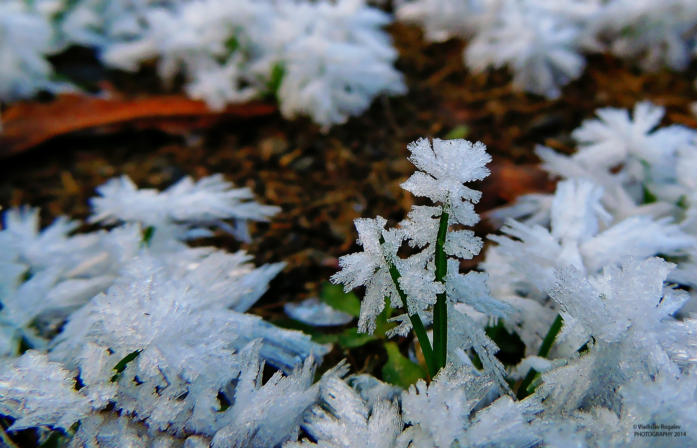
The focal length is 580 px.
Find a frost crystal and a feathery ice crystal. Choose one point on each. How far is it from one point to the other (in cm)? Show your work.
Frost crystal: pixel (179, 205), depth ≈ 13.3 cm
Feathery ice crystal: pixel (430, 264), depth ≈ 9.5 cm
Gap in the image plane ≈ 5.3 cm
Depth gap = 13.3 − 9.5 = 3.8 cm
Total distance = √(gap in the image plane² + depth gap²) = √(5.3² + 3.8²) = 6.5 cm
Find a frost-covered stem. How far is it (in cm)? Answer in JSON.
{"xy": [442, 296], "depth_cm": 9.3}
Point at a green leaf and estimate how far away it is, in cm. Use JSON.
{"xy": [401, 368], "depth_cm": 10.8}
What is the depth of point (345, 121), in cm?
19.2
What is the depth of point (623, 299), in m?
0.09
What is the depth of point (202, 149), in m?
0.19
